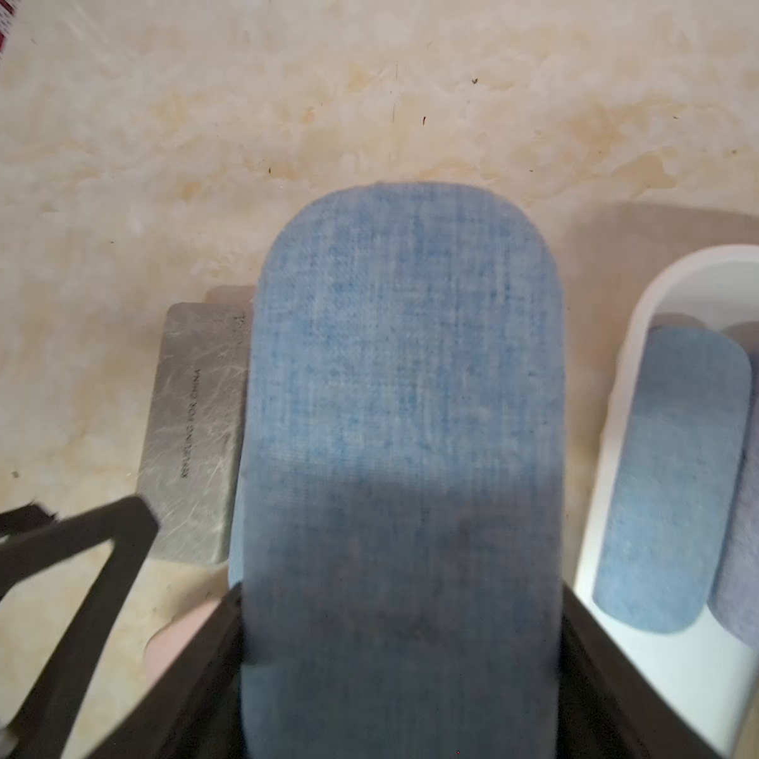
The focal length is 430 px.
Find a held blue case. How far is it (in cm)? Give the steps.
Pixel: (405, 393)
Edge pixels: (241, 469), (562, 473)
Size in the image = sqrt((562 - 241)^2 + (473 - 469)^2) = 321 px
Real size ≈ 6.1 cm
Distance = focal length * real size / size in the image = 430 * 6.1 / 321 = 8.2 cm
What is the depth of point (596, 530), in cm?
20.4
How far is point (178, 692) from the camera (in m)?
0.065
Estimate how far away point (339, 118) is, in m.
0.353
